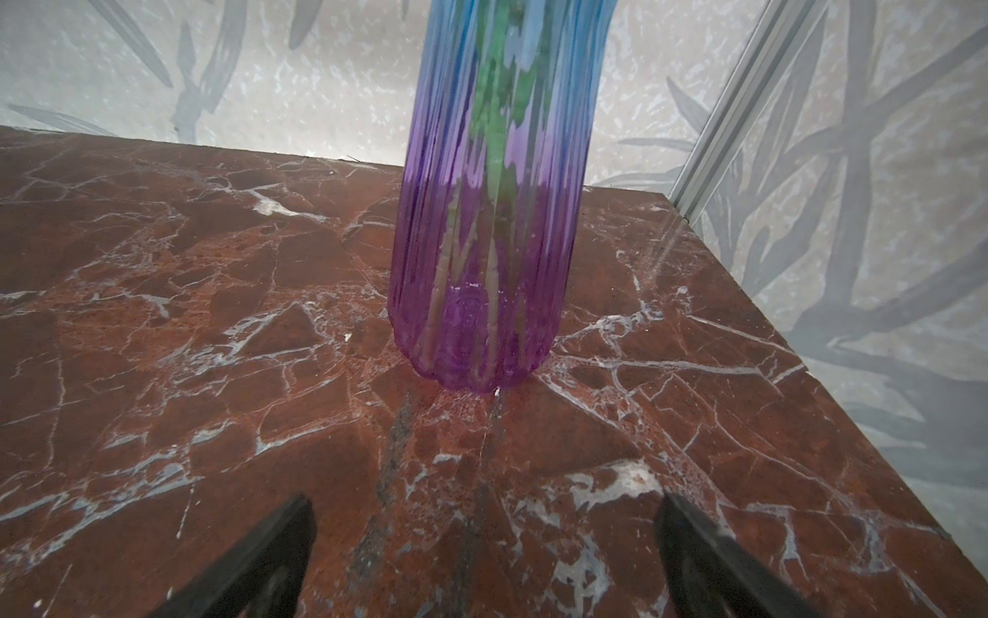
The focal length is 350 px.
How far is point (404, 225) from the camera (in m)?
0.180
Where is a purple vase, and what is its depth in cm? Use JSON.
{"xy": [512, 56], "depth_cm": 11.2}
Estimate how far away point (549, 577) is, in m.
0.154
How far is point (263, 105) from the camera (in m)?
0.376
